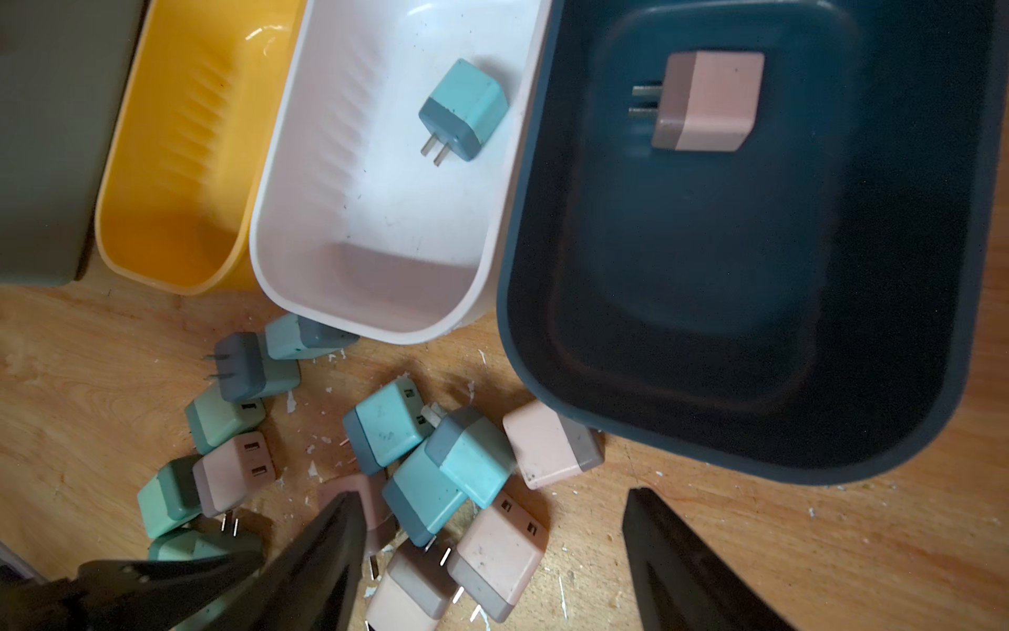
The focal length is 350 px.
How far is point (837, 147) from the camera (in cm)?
18.5
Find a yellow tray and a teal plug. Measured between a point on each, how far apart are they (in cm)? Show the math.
Yellow tray: at (212, 62), depth: about 31.9 cm
Teal plug: at (464, 108), depth: about 22.6 cm
Gap across the image: about 25.2 cm
Depth gap = 31.9 - 22.6 = 9.3 cm
Total distance = sqrt(gap across the image^2 + depth gap^2) = sqrt(25.2^2 + 9.3^2) = 26.9 cm
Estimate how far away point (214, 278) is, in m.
0.226
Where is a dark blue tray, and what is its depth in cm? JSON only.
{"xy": [737, 303], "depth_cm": 19.2}
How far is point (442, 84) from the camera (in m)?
0.232
